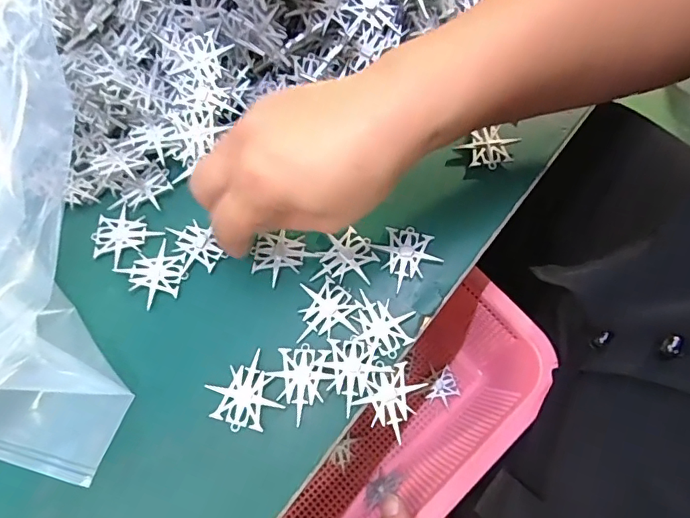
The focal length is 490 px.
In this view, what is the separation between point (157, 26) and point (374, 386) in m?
0.254

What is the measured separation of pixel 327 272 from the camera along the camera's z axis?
28.0cm

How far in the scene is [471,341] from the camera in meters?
0.403

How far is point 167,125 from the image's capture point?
0.300 meters

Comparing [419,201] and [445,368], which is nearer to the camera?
[419,201]

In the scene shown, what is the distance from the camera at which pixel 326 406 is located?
9.85 inches

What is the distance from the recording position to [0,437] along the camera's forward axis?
0.793 feet

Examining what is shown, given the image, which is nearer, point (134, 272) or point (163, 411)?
point (163, 411)

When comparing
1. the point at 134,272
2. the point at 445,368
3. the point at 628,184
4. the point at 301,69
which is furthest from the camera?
the point at 628,184

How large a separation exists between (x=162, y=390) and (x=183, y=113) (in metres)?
0.162

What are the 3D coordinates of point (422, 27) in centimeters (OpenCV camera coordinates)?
(5.0, -15.1, 31.8)

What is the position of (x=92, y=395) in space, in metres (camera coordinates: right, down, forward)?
(-0.127, 0.068, 0.245)

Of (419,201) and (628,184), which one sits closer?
(419,201)

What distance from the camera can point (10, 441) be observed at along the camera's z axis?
0.786ft

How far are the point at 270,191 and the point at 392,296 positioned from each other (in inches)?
3.89

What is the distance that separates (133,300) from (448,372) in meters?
0.259

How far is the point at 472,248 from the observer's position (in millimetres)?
290

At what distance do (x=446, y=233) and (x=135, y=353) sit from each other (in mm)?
187

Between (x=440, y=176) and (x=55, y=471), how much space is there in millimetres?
261

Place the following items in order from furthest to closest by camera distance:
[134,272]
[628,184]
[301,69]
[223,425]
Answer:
1. [628,184]
2. [301,69]
3. [134,272]
4. [223,425]

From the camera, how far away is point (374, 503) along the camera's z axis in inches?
14.26

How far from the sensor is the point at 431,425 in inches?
15.78

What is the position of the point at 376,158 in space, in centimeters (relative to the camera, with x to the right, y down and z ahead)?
(1.4, -4.5, 21.7)
